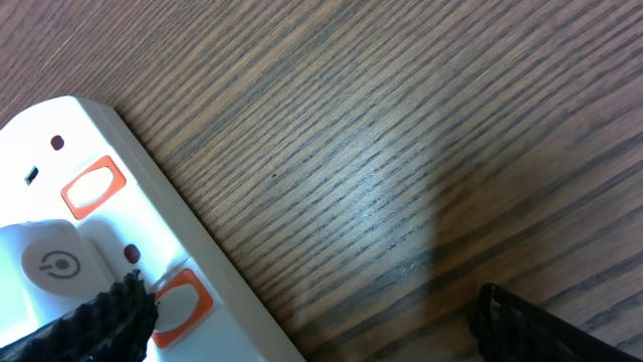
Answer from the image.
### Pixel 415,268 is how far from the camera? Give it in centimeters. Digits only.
10

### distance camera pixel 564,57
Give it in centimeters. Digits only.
9

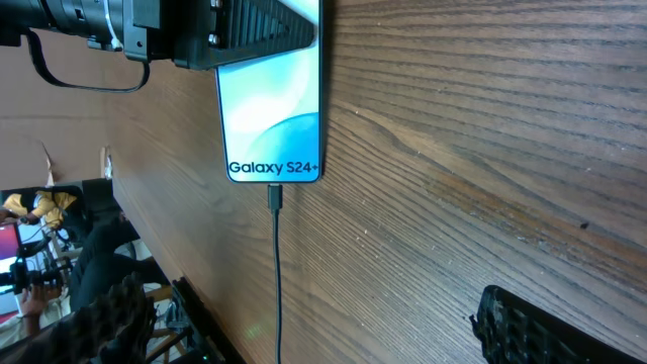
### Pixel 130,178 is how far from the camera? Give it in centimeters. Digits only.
65

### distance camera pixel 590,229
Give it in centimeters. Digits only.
15

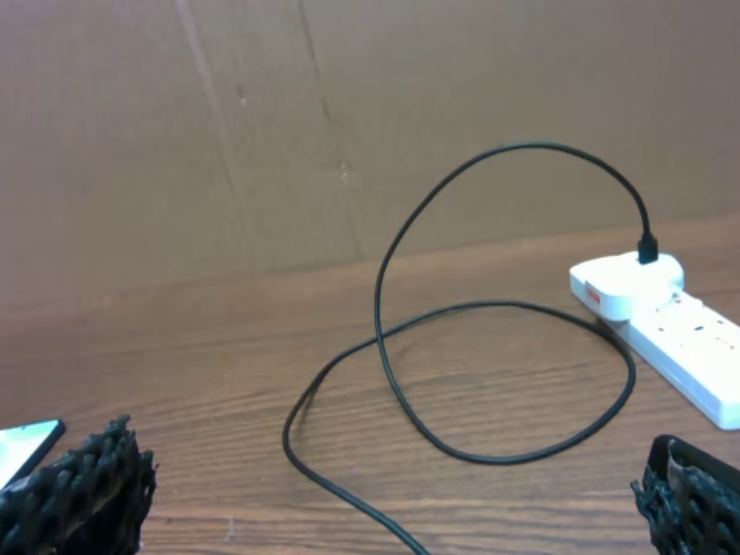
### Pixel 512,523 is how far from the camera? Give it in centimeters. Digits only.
27

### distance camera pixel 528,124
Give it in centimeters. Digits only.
55

